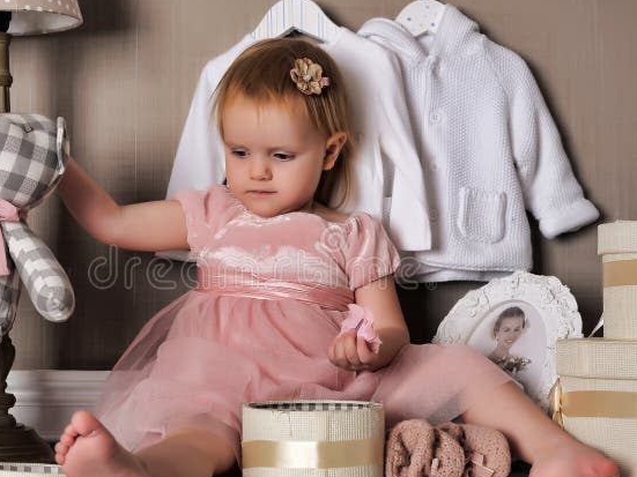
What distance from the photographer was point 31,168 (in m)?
1.34

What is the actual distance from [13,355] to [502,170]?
76cm

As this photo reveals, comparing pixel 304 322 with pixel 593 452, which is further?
pixel 304 322

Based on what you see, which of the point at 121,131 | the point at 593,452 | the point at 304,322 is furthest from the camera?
the point at 121,131

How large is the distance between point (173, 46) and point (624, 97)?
719mm

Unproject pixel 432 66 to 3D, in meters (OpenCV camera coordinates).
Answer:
(0.17, -0.26, 1.66)

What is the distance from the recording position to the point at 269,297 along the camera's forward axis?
4.78ft

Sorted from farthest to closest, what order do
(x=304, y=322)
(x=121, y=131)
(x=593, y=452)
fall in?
(x=121, y=131) → (x=304, y=322) → (x=593, y=452)

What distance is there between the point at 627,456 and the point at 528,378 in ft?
1.21

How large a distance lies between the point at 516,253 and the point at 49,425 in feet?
2.47

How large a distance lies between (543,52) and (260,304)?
0.65m

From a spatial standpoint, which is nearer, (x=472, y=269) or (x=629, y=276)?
(x=629, y=276)

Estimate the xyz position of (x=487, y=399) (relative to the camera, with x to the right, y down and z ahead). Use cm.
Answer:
(20, 19, 132)

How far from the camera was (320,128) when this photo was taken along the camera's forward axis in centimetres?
152

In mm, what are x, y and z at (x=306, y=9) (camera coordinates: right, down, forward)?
(-18, -348, 1656)

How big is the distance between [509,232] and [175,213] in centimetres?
49

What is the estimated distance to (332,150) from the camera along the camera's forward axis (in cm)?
157

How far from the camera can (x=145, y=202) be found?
1642 millimetres

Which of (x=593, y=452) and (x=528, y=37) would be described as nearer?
(x=593, y=452)

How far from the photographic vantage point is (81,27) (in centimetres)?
170

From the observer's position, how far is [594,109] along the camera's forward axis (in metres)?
1.74

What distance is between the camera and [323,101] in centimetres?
152

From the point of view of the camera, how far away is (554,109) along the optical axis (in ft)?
5.70
